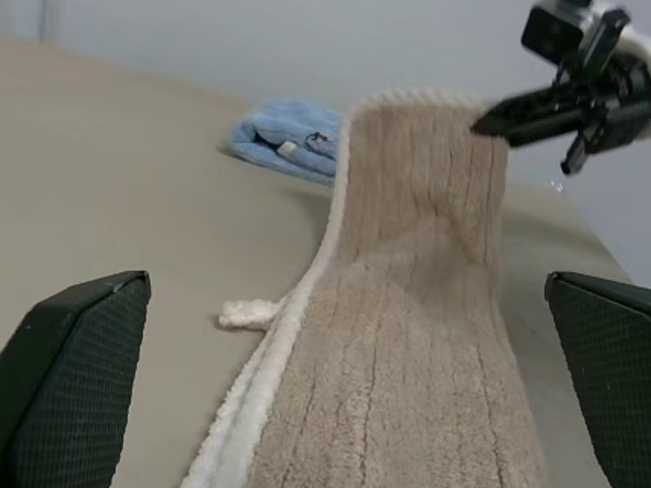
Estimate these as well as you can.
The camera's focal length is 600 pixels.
camera-to-surface at 423,116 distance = 0.371 metres.
farther of the surface at 297,402 and the surface at 466,348 = The surface at 466,348.
lens-to-surface at 618,43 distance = 0.358 metres.
3D dist the surface at 297,402 to the surface at 239,225 = 0.162 metres.
depth at the surface at 107,385 = 0.080 metres.
distance from camera to the surface at 403,183 = 0.376 metres.
distance camera to the surface at 239,225 = 0.348 metres.
Distance (the surface at 403,183, the surface at 107,385) = 0.311 metres.
